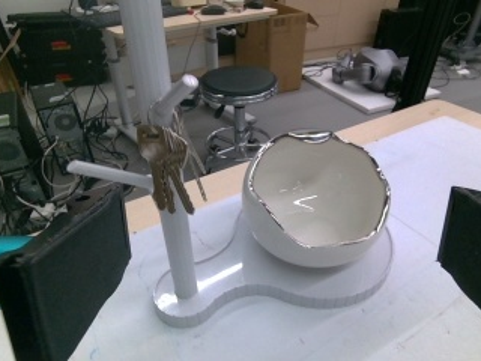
the egg-shaped white bowl how wide
Answer: approximately 12.9 cm
Range to the egg-shaped white bowl?
Answer: approximately 35.5 cm
